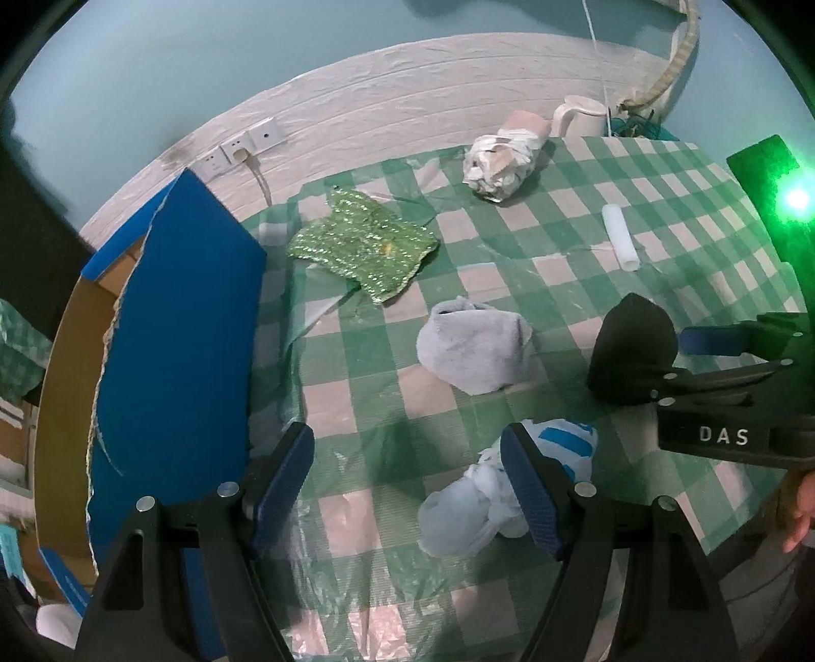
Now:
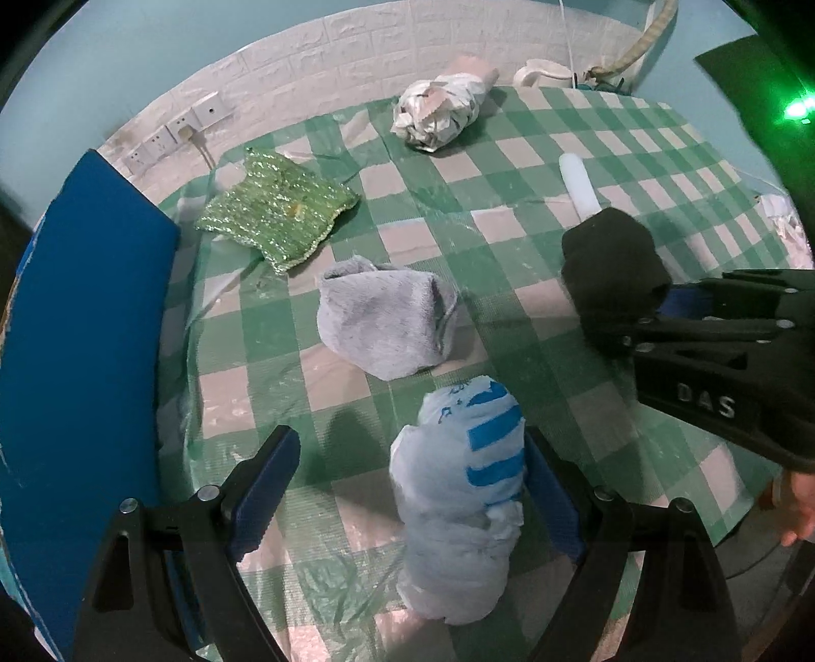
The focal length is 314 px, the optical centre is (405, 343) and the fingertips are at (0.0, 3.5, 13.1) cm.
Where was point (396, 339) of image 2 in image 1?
[487, 363]
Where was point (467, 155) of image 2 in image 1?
[526, 205]
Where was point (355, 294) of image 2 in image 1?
[461, 327]
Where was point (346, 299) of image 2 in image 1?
[453, 330]
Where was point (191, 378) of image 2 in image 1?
[295, 388]
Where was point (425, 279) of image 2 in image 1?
[513, 318]
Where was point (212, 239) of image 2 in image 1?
[306, 266]
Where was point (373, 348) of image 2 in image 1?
[468, 369]
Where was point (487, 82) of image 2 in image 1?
[542, 138]
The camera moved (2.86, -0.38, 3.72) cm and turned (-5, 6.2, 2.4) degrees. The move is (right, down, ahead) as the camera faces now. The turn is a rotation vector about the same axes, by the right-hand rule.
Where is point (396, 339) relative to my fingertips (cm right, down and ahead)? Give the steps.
Same point in image 1: (487, 363)
Lens distortion: small
With the camera's turn undone = (487, 363) rotated by (5, -6.2, -2.4) degrees = (452, 333)
Shift in x = 452 − 396 = 56 px
Pixels from centre = 452 − 405 = 47 px
Depth = (focal length × move right − pixels from centre × move ahead) / shift = (314 × 2.86 − 47 × 3.72) / 56 = (898.04 − 174.84) / 56 = 723.2 / 56 = 12.9 cm
Right of the camera = (x − centre x) × depth / focal length = (396 − 405) × 12.9 / 314 = -0.4 cm
Down from the camera = (y − centre y) × depth / focal length = (339 − 343) × 12.9 / 314 = -0.2 cm
Offset = (right, down, depth) − fingertips = (-0.4, -0.2, 12.9) − (0.0, 3.5, 13.1) = (-0.4, -3.7, -0.2) cm
Between the fingers? no
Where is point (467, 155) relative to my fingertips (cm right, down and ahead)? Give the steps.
Same point in image 1: (526, 205)
Lens distortion: too large to triangulate
Depth by eye ≈ 20.6 cm
Right of the camera ≈ 4.8 cm
Down from the camera ≈ -14.4 cm
Offset = (right, down, depth) − fingertips = (4.8, -14.4, 20.6) − (0.0, 3.5, 13.1) = (4.8, -17.9, 7.5) cm
Between the fingers? no
